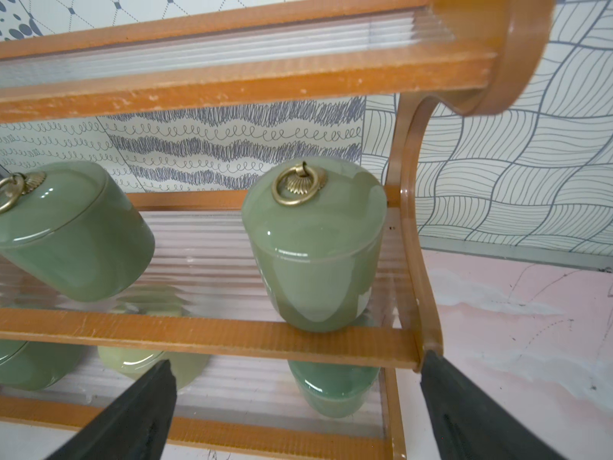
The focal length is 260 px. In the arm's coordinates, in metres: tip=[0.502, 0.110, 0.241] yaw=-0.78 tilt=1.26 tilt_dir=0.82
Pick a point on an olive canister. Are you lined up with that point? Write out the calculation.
Olive canister: pixel (313, 209)
Where the gripper would land if it went straight down: (317, 450)
Gap right in the picture ≈ 0.009 m
Gap up in the picture ≈ 0.054 m
Picture right, in the arm's axes = (cos(yaw), sin(yaw)) = (cos(-0.78), sin(-0.78)) = (0.711, -0.703)
Picture up, in the arm's axes = (-sin(yaw), cos(yaw)) = (0.703, 0.711)
Move = gap right × picture right + gap up × picture up = 0.009 × (0.711, -0.703) + 0.054 × (0.703, 0.711) = (0.044, 0.032) m
Target = tip + move = (0.502, 0.110) + (0.044, 0.032) = (0.546, 0.142) m
Length of the move = √(0.044² + 0.032²) = 0.054 m
Lined up (within 0.02 m)? 0.054 ≥ 0.02, so no
